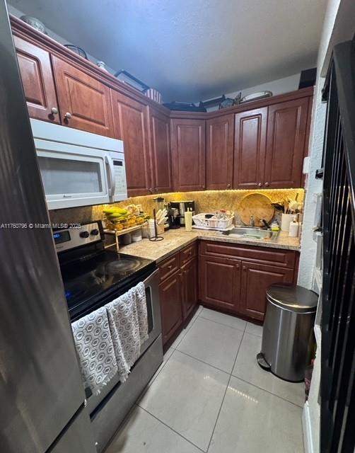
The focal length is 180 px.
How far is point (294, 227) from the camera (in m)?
1.882
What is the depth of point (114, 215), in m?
1.600
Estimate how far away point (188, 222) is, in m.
2.218
